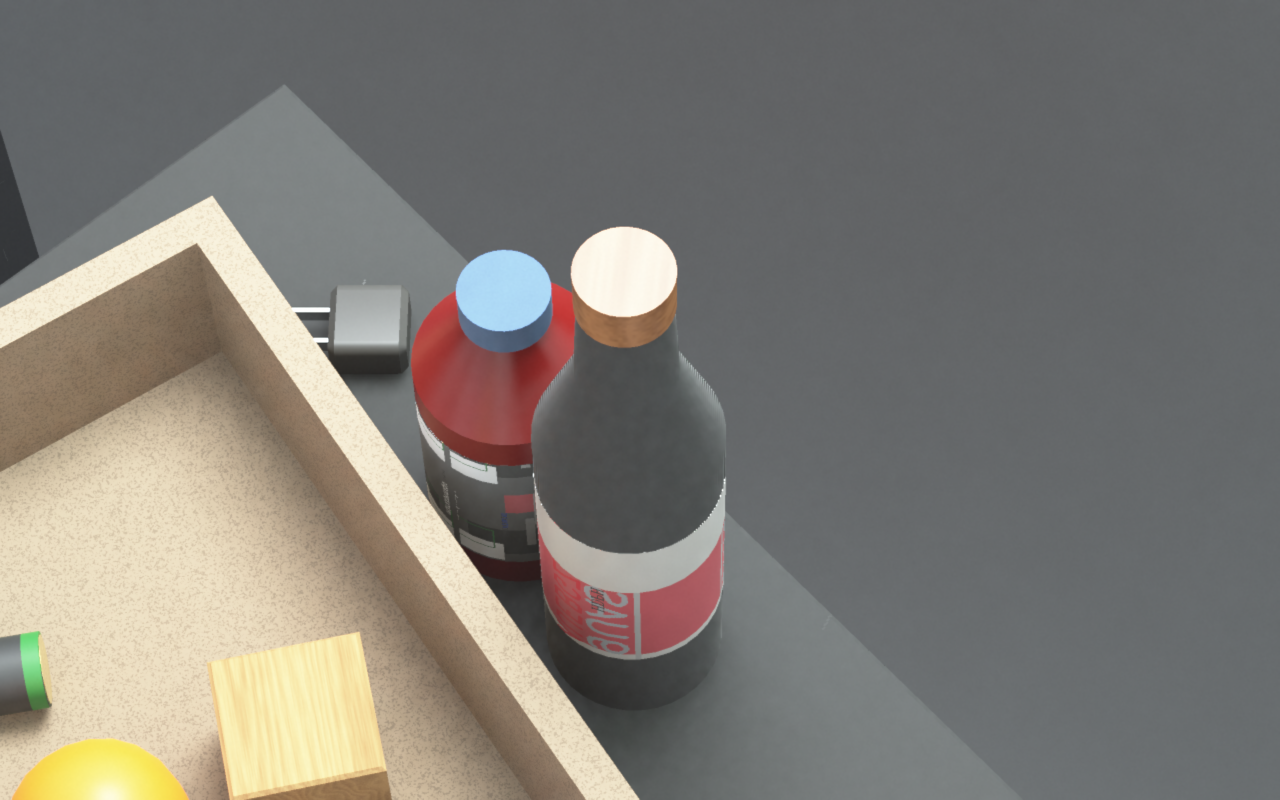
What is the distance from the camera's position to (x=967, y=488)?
2.045 metres

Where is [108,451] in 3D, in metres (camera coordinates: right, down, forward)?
(-0.187, 0.018, 1.201)

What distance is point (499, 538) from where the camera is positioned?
3.774 feet

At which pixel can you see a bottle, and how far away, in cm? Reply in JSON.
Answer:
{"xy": [489, 404], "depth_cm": 108.8}

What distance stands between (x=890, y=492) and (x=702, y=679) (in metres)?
0.897

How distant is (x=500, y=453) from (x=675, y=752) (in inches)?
4.91

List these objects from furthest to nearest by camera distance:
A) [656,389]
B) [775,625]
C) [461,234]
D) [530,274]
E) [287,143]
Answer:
[461,234], [287,143], [775,625], [530,274], [656,389]

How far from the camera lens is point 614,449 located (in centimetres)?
101.5

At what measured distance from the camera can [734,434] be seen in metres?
2.065

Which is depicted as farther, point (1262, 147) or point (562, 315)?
point (1262, 147)

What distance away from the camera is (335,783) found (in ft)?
3.562

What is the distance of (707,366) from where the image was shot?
82.25 inches

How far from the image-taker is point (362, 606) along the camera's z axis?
117.0cm

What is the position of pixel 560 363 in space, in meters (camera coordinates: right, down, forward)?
(-0.025, -0.012, 1.089)

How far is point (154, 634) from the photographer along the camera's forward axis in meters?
1.165

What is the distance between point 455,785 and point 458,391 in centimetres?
13.9

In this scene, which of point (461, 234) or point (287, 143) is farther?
point (461, 234)

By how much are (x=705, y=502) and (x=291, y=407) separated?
0.588ft
